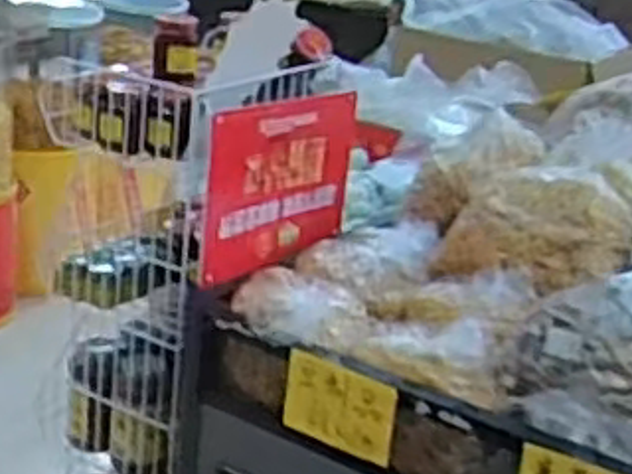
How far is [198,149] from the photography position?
58.17 inches

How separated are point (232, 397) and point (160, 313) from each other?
0.193 m

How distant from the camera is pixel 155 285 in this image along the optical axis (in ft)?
5.160

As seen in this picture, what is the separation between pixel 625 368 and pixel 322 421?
347 mm

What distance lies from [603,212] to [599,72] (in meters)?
1.332

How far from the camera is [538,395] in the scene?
1.264 m

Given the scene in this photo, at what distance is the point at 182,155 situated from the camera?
149.6cm

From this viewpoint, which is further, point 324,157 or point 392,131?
point 392,131

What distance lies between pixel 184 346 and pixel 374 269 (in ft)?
0.942

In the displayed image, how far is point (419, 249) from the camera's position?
63.53 inches

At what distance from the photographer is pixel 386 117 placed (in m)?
2.605

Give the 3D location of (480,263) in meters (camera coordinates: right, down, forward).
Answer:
(0.229, 0.037, 1.604)

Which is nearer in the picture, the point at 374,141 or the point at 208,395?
the point at 208,395

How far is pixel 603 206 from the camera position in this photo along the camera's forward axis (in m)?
1.562

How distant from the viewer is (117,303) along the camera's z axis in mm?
1617

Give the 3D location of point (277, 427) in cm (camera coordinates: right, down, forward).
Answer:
(-4.8, 23.7, 140.7)

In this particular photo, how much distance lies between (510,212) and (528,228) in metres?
0.037

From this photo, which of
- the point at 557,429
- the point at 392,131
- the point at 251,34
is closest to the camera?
the point at 557,429

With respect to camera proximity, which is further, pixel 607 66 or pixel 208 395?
pixel 607 66

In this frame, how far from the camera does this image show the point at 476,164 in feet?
5.741

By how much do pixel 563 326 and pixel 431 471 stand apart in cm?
22.0

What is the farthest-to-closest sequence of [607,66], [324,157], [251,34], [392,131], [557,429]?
[607,66]
[392,131]
[324,157]
[251,34]
[557,429]

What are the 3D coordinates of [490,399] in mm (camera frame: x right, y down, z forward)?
(195, 183, 1289)
